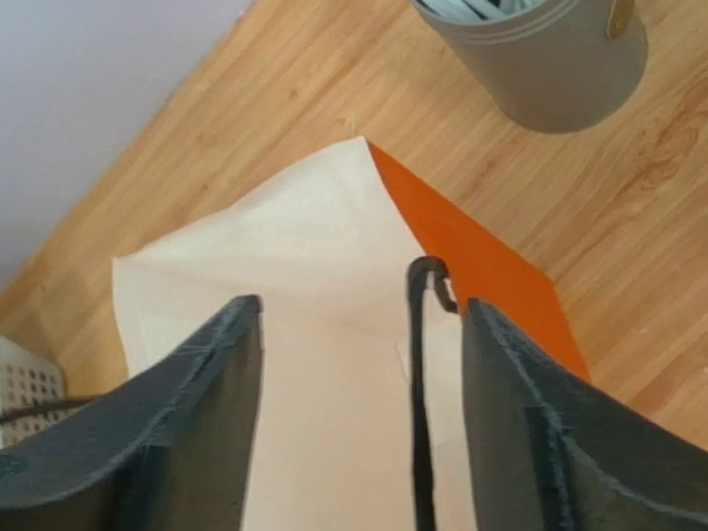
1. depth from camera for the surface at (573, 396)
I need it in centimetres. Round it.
9 centimetres
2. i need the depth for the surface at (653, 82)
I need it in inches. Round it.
19 inches
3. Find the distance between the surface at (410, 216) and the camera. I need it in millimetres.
268 millimetres
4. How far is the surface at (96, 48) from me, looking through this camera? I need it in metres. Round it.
0.60 metres
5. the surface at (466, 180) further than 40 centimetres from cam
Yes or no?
yes
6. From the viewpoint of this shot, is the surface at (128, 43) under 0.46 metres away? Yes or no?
no
